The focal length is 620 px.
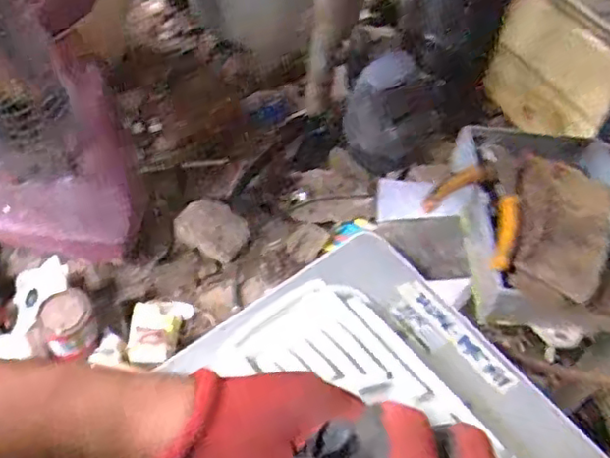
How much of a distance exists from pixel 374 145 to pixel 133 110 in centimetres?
49.7

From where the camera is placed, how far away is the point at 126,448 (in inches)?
12.68

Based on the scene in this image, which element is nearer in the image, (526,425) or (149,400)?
(149,400)

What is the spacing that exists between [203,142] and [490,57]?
0.598 meters

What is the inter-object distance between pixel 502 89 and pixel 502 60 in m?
0.058

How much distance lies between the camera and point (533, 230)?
0.556 m

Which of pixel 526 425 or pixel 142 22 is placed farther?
pixel 142 22

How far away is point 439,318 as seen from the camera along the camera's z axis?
54.3 cm

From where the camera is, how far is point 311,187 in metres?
1.112

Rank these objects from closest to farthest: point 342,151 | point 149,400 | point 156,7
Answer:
1. point 149,400
2. point 342,151
3. point 156,7

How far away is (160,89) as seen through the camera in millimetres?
1261

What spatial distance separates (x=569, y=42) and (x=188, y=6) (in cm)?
85.3

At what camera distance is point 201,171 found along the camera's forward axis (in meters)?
1.136

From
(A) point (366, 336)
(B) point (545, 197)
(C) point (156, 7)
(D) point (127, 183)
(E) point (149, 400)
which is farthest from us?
(C) point (156, 7)

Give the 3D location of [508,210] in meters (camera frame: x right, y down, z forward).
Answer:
(0.189, -0.017, 0.576)

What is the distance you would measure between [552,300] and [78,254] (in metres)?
0.681

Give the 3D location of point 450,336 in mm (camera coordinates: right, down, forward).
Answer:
(125, 93, 535)

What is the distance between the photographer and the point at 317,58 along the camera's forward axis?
1.135 meters

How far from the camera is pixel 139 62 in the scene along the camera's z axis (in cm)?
119.4

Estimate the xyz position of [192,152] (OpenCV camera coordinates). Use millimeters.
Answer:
(-212, -143, 1164)

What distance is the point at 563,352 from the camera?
0.589 m

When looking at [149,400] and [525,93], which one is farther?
[525,93]

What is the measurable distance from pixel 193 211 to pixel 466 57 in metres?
0.668
